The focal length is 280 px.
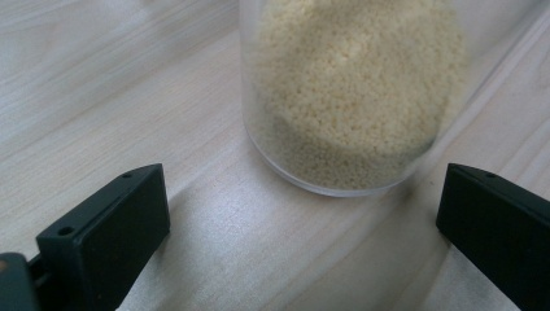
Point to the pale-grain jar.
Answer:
(350, 91)

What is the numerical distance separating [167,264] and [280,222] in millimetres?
48

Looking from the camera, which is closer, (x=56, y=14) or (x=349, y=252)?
(x=349, y=252)

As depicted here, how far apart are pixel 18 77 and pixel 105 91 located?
0.048 m

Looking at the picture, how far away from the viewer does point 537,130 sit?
14.5 cm

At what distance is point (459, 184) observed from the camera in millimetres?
86

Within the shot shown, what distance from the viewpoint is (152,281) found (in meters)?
0.097

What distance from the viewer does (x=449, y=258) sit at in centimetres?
10.4

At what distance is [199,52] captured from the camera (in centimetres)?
16.1

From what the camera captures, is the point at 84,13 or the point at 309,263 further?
the point at 84,13

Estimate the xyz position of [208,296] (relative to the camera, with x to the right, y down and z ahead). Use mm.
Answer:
(-26, 57, 112)

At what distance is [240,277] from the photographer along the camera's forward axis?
0.115 metres

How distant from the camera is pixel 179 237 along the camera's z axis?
0.386 ft

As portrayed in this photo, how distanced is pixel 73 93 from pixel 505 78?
0.238 meters

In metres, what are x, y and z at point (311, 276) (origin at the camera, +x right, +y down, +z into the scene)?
(0.016, 0.050, 0.116)

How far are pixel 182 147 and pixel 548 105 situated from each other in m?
0.195

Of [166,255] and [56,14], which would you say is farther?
[56,14]

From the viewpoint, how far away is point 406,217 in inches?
4.66
